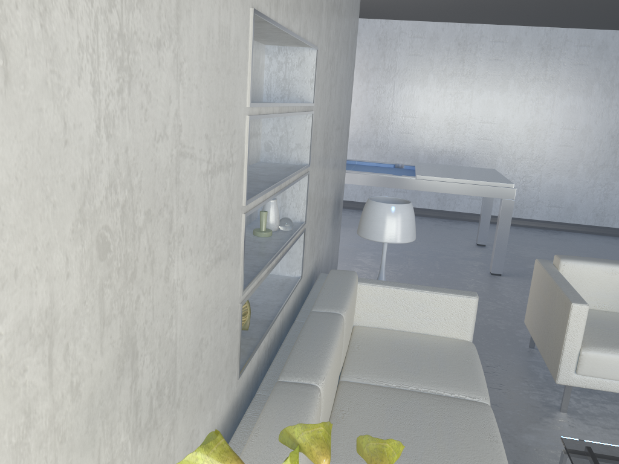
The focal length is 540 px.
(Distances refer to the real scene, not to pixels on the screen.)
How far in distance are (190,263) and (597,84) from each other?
6.93 meters

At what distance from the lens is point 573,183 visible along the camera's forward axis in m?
6.88

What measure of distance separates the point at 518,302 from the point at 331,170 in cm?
220

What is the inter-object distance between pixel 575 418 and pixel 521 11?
4463mm

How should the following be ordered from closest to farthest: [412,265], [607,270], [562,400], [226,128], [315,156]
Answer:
[226,128], [315,156], [562,400], [607,270], [412,265]

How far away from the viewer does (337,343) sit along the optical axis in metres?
1.89

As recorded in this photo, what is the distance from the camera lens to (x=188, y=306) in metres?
1.08

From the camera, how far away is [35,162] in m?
0.59

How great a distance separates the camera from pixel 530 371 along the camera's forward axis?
315 centimetres

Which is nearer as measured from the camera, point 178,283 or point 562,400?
point 178,283

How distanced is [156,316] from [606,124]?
7.11 m

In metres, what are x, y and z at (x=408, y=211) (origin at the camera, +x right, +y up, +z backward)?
(0.56, 0.11, -3.03)

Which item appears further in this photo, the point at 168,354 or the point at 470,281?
the point at 470,281

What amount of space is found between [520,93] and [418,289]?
5.04 meters

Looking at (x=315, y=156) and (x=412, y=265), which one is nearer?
(x=315, y=156)

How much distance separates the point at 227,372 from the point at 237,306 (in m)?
0.17

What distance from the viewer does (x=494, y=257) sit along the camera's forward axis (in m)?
4.90

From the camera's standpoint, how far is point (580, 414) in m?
2.74

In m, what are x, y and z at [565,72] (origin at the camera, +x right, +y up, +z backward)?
(3.15, 1.96, -6.60)

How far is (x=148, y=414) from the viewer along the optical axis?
37.4 inches

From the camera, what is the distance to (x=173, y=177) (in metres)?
0.94

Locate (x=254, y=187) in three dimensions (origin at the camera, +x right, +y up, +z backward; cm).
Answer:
(-17, 14, -166)

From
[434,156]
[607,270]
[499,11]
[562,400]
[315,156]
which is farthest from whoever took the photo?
[434,156]
